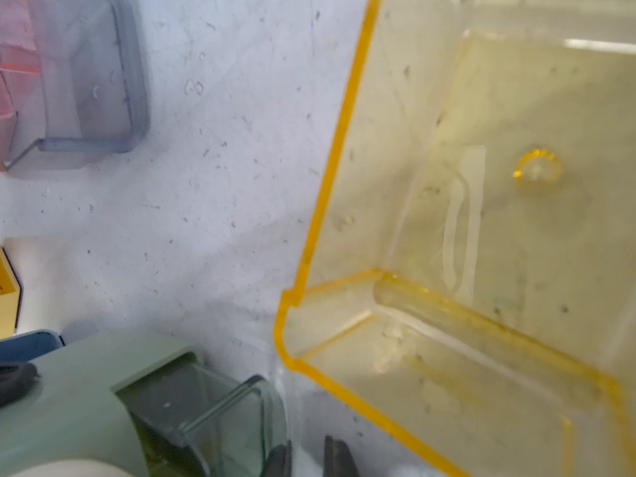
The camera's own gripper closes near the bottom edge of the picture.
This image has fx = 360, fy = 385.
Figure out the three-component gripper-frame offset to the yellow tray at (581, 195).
Right 4.4 centimetres, up 7.0 centimetres and back 0.5 centimetres.
